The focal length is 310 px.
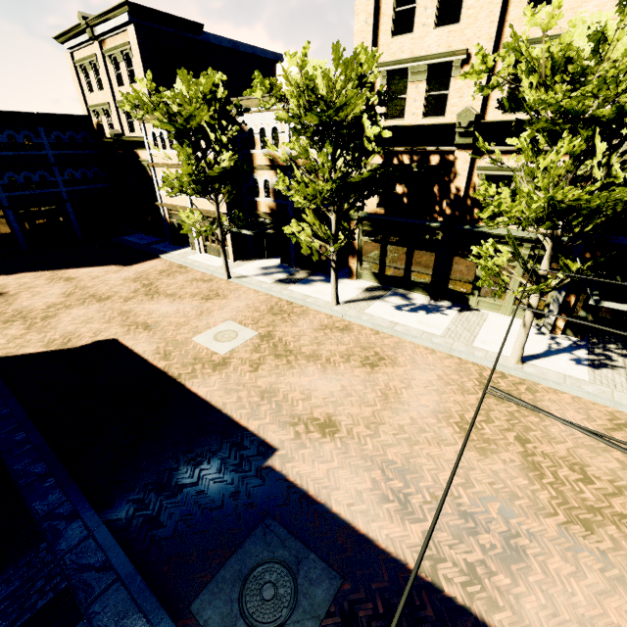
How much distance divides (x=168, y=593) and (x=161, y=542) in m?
1.00

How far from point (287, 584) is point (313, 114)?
12.6 m

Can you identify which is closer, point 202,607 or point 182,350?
point 202,607

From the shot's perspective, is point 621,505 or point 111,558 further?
point 621,505

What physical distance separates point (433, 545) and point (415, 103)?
1586 cm

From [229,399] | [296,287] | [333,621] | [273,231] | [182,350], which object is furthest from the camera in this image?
[273,231]

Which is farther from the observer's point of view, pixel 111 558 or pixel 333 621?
pixel 111 558

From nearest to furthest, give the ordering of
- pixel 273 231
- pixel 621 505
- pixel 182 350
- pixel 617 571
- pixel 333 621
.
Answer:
pixel 333 621 < pixel 617 571 < pixel 621 505 < pixel 182 350 < pixel 273 231

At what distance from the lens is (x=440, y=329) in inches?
545

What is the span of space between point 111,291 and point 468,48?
68.1 ft

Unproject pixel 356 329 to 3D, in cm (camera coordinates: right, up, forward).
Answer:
(193, -73, 1420)

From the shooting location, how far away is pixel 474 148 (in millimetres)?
12961

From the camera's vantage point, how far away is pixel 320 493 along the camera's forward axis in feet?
24.7

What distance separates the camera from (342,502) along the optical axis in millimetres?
7348

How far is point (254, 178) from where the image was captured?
797 inches

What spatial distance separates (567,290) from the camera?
1252 cm

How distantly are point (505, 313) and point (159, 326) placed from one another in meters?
16.2

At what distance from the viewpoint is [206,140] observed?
14.9 metres

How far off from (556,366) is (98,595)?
1441cm

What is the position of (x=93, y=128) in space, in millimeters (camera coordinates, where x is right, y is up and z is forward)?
(-19337, 16236, 27562)

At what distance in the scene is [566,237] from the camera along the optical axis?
40.0 ft

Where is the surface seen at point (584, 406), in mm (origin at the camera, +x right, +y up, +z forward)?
(8587, -2935, 9938)

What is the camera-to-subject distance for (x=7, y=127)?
23266 millimetres
